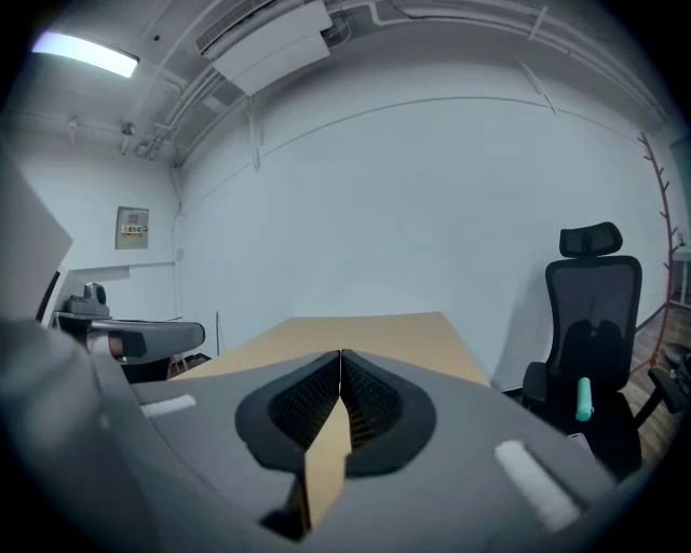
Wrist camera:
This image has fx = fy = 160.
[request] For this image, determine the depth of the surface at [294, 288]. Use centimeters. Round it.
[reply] From the viewpoint of this photo, the surface at [294, 288] is 112 centimeters away.
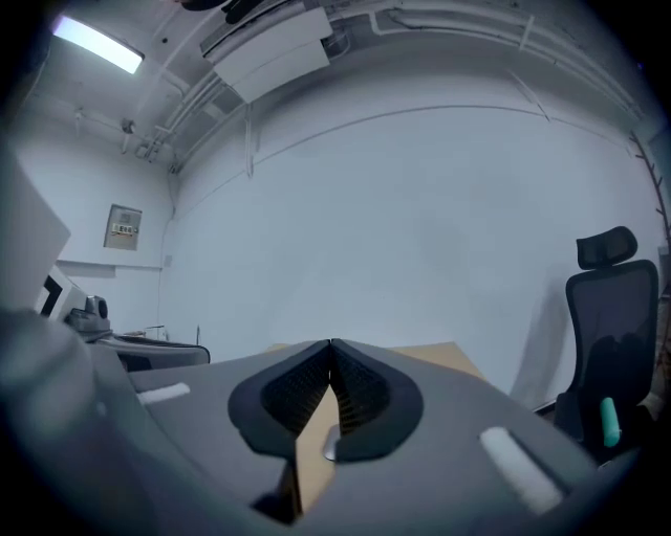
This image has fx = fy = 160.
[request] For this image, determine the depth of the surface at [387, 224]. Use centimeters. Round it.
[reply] From the viewpoint of this photo, the surface at [387, 224] is 76 centimeters away.
